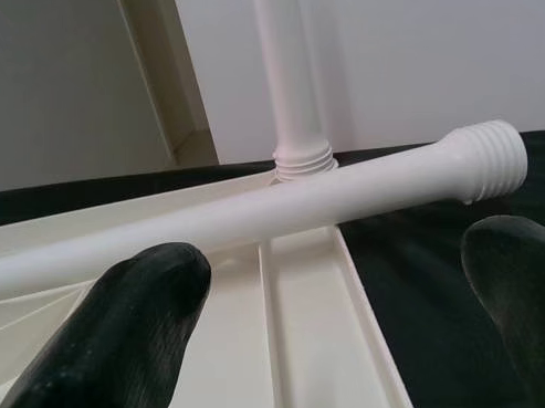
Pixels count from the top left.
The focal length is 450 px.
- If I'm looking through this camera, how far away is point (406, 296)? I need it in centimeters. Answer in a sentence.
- The depth of point (406, 296) is 28.3 cm.
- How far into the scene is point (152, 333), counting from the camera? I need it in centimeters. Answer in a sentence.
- The camera sees point (152, 333) at a depth of 7.2 cm.
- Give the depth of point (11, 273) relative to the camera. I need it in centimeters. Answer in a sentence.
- The estimated depth of point (11, 273) from the camera is 32.1 cm.
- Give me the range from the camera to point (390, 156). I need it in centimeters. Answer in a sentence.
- The camera is separated from point (390, 156) by 33.1 cm.
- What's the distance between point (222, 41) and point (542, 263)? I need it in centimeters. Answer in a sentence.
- Between point (222, 41) and point (542, 263), the distance is 49.1 cm.
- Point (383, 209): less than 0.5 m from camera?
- yes
